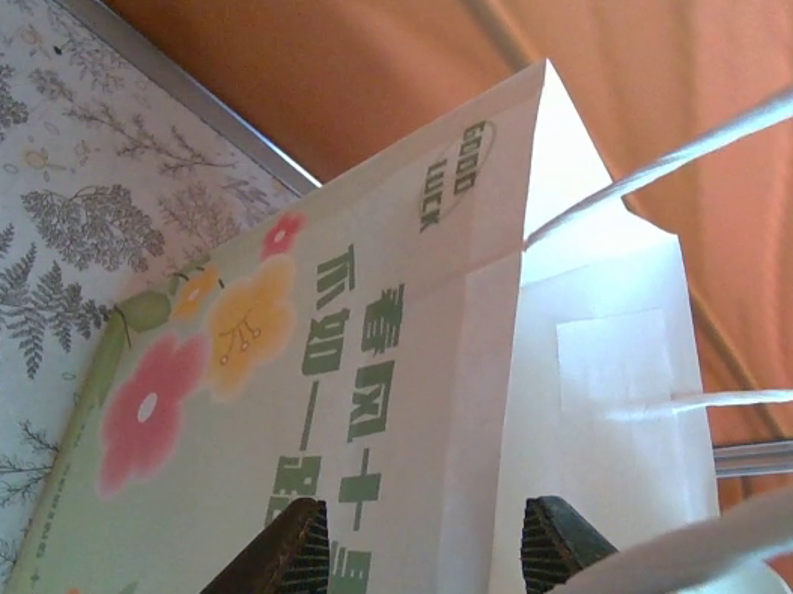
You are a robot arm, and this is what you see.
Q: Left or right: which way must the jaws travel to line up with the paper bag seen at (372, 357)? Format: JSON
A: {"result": "left"}
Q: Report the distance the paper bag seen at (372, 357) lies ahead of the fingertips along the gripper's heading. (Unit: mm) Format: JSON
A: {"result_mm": 63}
